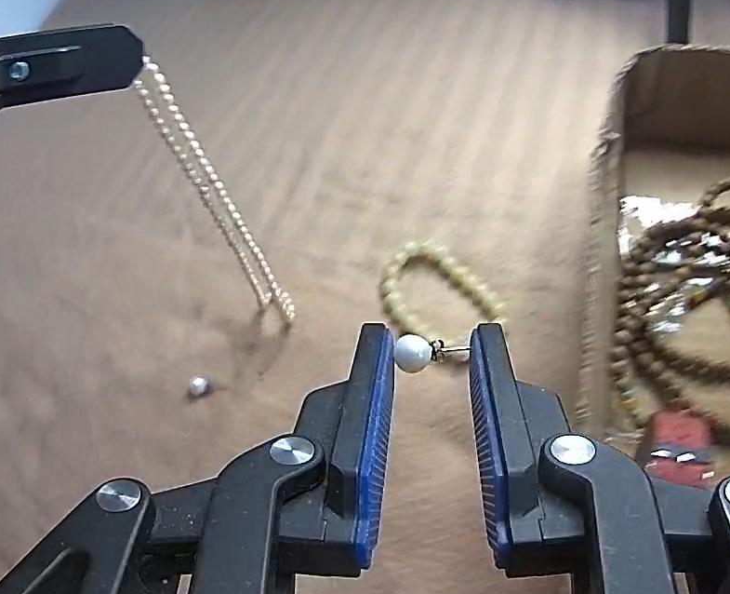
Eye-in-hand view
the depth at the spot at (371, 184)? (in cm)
31.4 centimetres
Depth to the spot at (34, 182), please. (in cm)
40.3 centimetres
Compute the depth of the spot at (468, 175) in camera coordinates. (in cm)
30.1 centimetres
